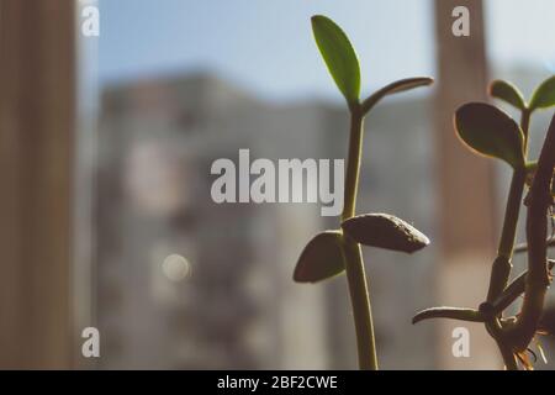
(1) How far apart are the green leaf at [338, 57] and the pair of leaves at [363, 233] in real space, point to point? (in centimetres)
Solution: 5.6 centimetres
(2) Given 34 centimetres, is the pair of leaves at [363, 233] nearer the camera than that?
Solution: Yep
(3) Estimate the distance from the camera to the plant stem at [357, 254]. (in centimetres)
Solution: 26.9 centimetres
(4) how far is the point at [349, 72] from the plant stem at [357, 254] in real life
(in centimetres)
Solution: 4.9 centimetres
